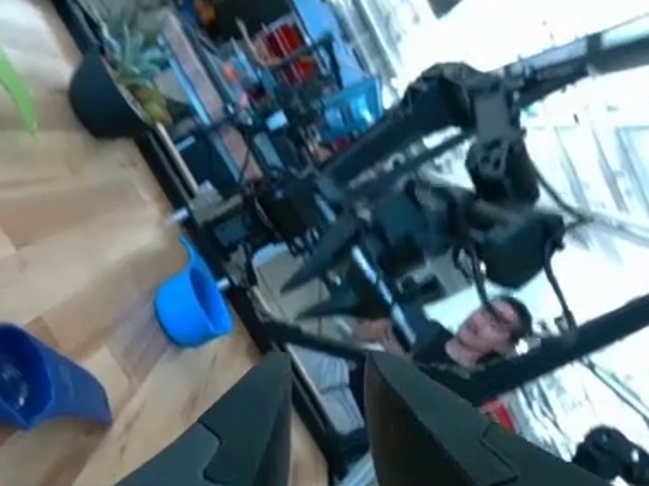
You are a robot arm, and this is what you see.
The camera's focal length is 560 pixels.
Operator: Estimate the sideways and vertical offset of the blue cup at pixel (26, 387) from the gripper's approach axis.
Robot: Shift 151 mm to the left and 102 mm down.
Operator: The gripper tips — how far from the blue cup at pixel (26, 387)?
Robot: 247 mm away.
